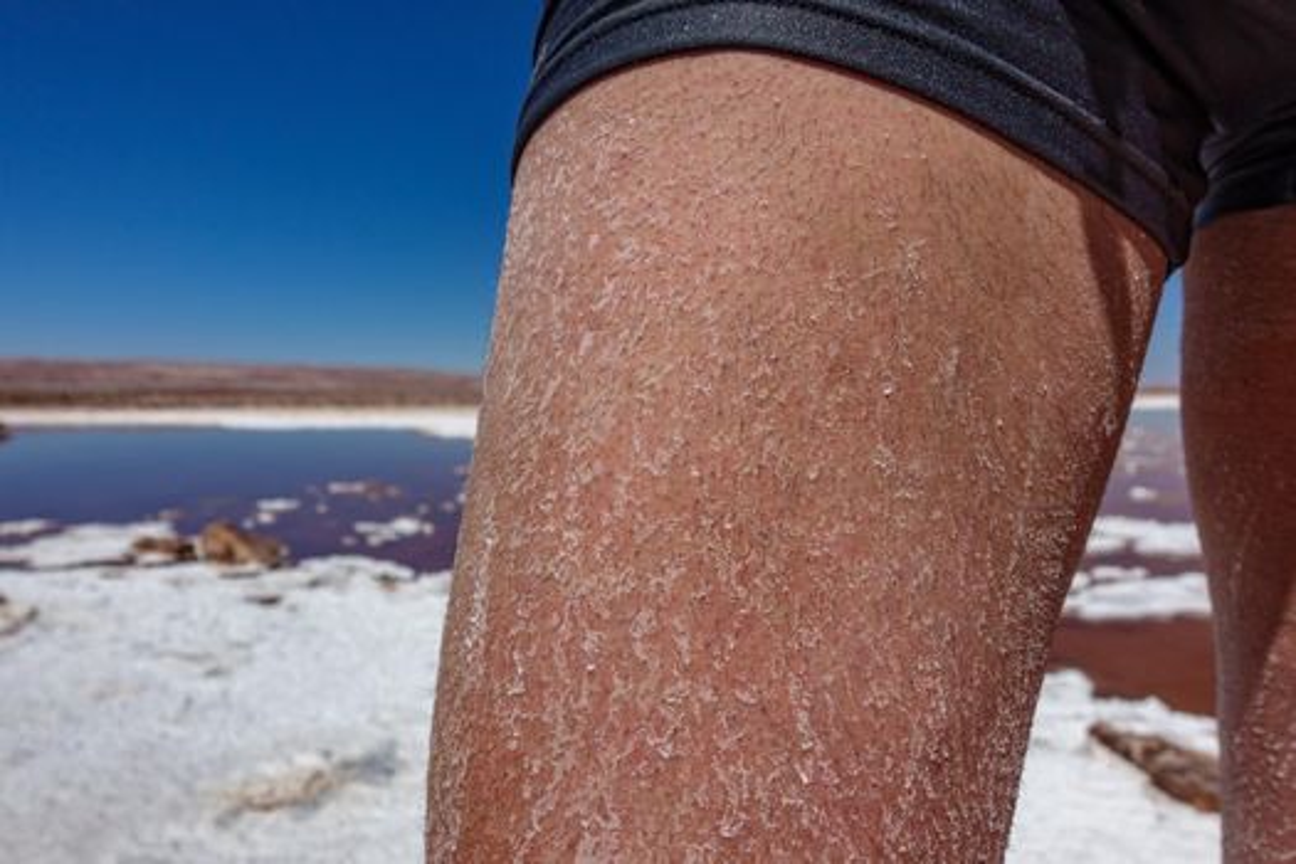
Please tell me the depth of the dark rock seen at (1166, 766) as seen from the camera.
(a) 435 centimetres
(b) 279 centimetres
(b)
